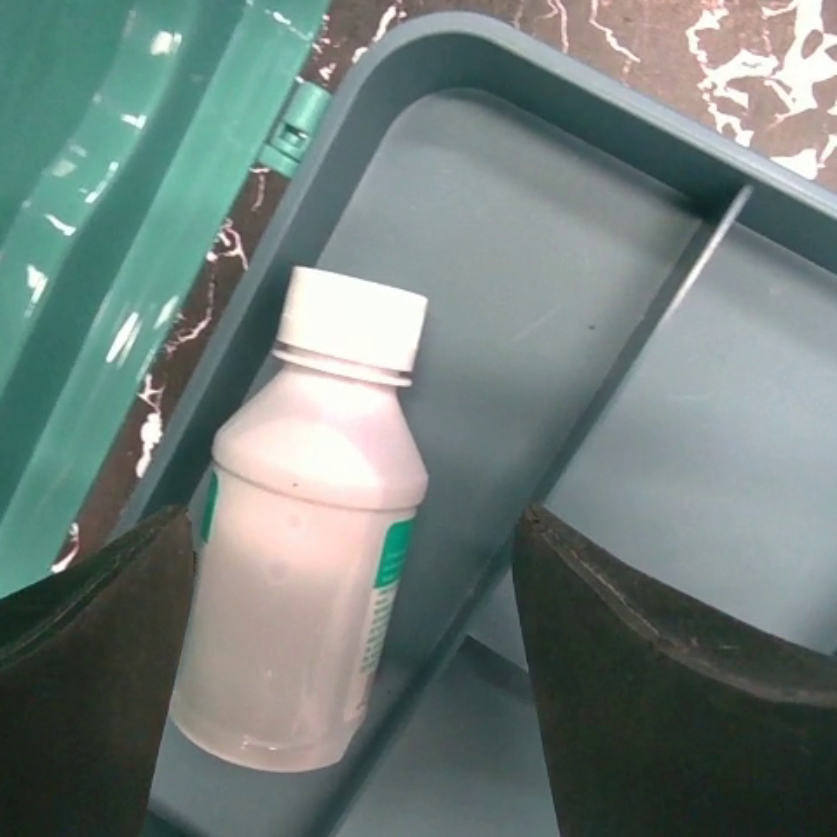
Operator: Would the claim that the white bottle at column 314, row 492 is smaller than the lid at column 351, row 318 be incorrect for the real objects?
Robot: Yes
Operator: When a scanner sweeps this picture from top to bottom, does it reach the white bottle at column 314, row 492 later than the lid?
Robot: Yes
